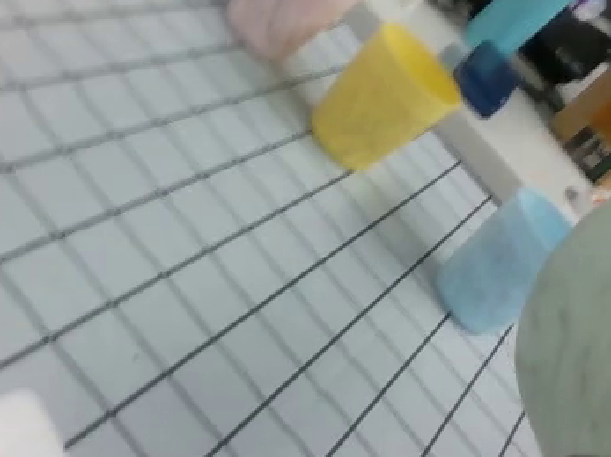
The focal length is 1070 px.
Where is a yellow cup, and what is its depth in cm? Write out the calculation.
Location: (393, 92)
Opposite edges: (330, 154), (430, 54)
Span in pixels = sqrt((430 - 330)^2 + (154 - 54)^2) = 141 px
Real span ≈ 11.4 cm
Depth = focal length * real span / span in pixels = 1070 * 11.4 / 141 = 86.5 cm
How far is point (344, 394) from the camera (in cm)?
62.3
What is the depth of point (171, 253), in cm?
59.4
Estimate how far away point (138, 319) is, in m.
0.53
